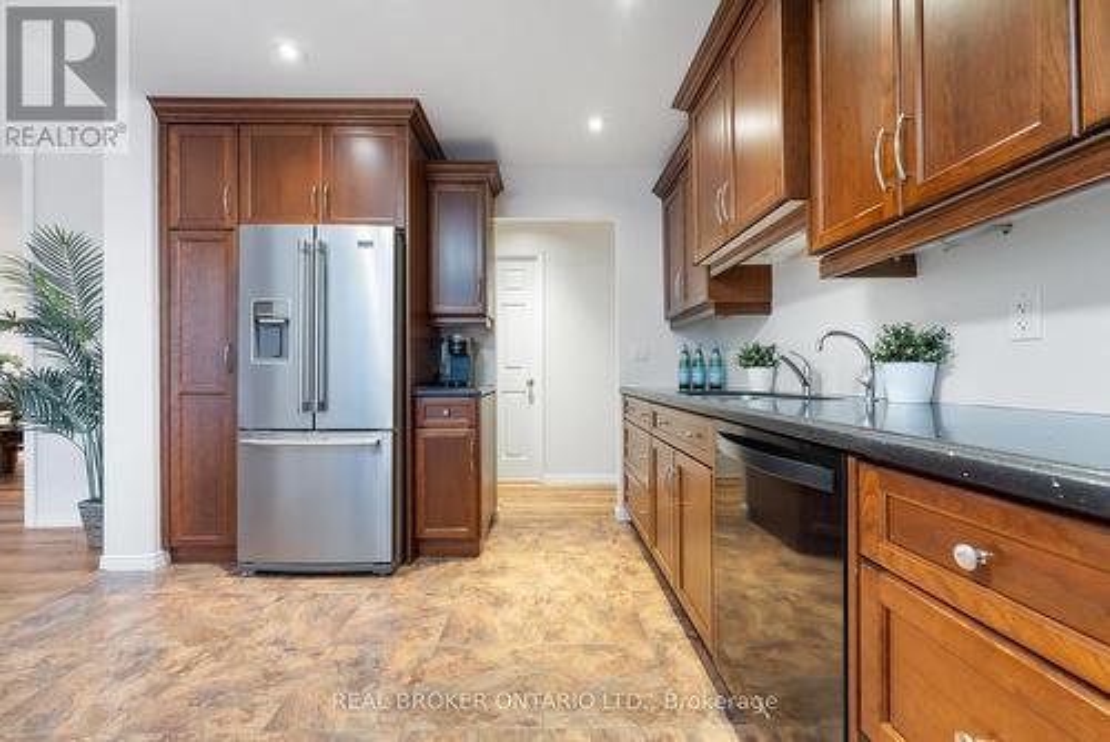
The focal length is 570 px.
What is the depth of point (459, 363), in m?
3.898
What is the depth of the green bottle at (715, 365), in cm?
351.8
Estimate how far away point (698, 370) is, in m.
3.449
